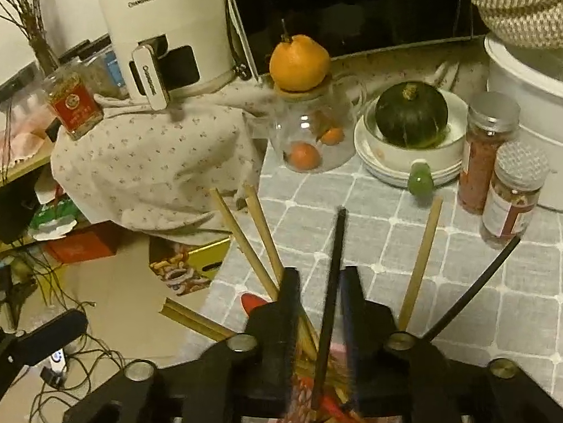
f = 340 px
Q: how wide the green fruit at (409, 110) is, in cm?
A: I'd put it at 9.6 cm.
